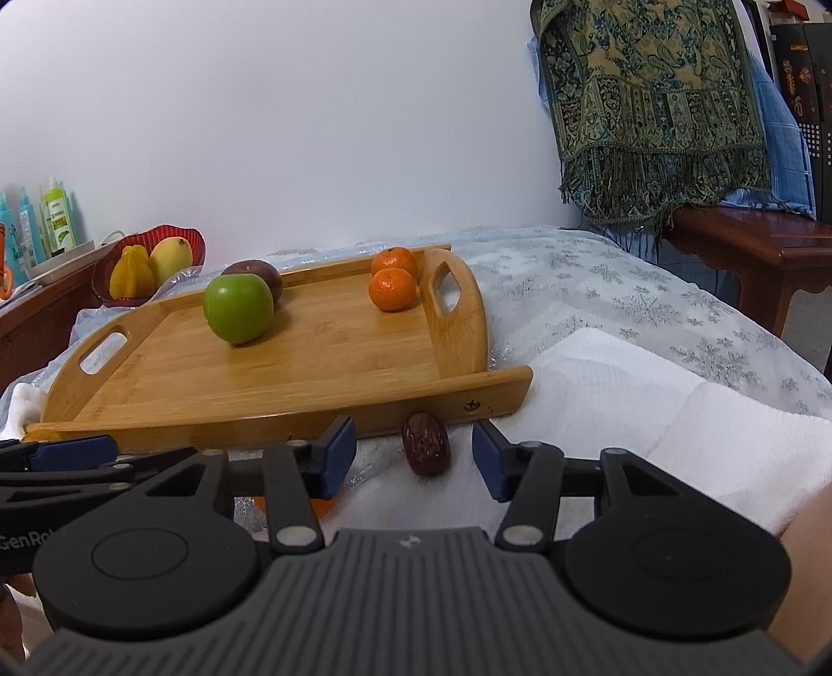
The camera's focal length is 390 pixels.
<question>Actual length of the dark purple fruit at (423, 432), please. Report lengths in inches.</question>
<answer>close to 1.2 in</answer>
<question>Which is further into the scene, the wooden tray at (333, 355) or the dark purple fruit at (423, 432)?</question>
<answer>I'd go with the wooden tray.</answer>
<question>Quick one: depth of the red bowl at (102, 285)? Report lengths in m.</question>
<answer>Roughly 0.488 m.</answer>
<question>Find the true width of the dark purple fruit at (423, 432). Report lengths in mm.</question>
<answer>Best guess: 20 mm.</answer>
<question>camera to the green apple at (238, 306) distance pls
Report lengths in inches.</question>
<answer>It's 10.7 in away.</answer>
